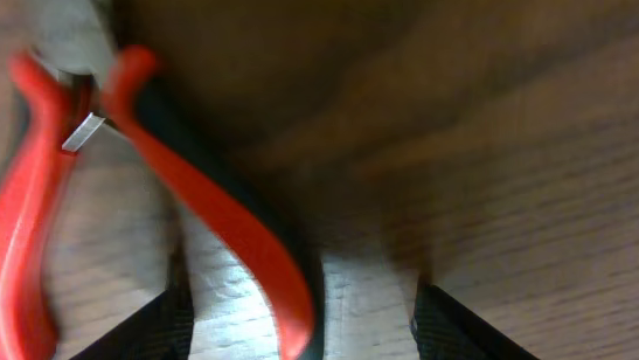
sensor-to-point (200,208) distance (cm): 7.3
depth of point (592,88) (cm): 7.9
estimated depth of point (14,90) (cm): 7.5
lens-to-point (612,63) distance (cm): 7.7
distance from camera to point (105,137) (cm): 7.9
measured depth of point (419,267) (cm): 9.3
distance from camera to point (180,217) (cm): 8.7
